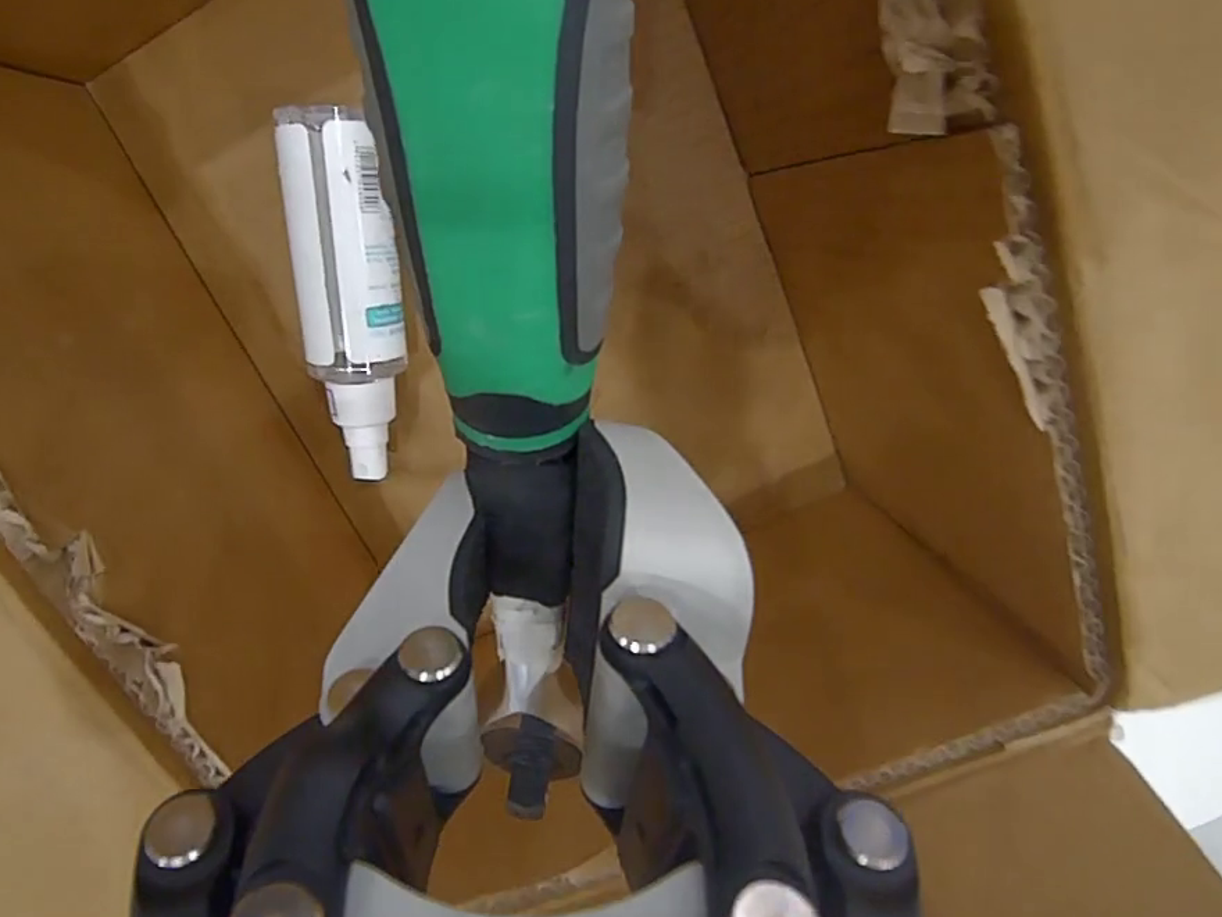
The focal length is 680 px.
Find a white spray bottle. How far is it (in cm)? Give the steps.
Pixel: (343, 254)
Endpoints: (323, 106), (374, 481)
Span in the image = sqrt((374 - 323)**2 + (481 - 106)**2) = 378 px
Physical span ~ 14.6 cm
Distance from the camera = focal length * physical span / span in the image = 680 * 14.6 / 378 = 26.3 cm
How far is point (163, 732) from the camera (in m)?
0.170
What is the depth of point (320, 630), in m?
0.252
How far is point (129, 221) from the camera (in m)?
0.247
